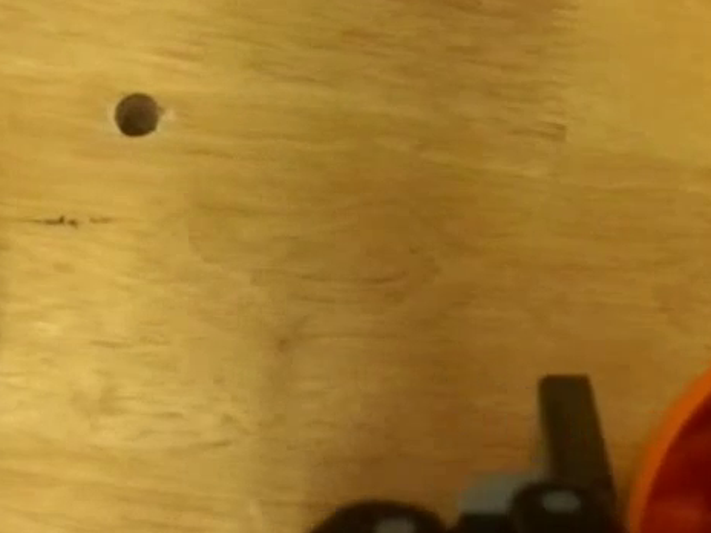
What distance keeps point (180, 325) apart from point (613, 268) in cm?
9.0

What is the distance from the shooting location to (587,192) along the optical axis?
0.785ft

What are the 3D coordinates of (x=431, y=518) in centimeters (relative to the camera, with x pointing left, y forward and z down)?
(-0.8, 12.0, 2.7)

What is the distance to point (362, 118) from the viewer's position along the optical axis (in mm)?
243

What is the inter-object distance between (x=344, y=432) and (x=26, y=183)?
0.082 metres

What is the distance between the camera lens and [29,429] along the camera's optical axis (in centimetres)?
22.5

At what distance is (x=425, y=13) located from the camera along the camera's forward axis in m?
0.250

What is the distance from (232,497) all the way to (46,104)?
3.55 inches

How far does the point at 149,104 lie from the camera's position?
0.244 meters

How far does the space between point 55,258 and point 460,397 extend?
0.086 metres

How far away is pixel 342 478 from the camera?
22.2 cm

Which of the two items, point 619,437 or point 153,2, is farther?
point 153,2

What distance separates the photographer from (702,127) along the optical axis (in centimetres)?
24.4

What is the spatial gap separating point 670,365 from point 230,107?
107 mm

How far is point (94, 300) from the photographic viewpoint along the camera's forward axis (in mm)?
232

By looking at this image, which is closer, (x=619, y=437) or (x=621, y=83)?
(x=619, y=437)

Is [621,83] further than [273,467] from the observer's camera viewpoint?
Yes

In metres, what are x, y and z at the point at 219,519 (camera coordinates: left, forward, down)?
(0.026, 0.220, 0.049)

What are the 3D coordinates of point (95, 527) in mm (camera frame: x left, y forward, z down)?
(49, 220, 50)

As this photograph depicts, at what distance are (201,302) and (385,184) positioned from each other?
45mm

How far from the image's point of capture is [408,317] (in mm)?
232
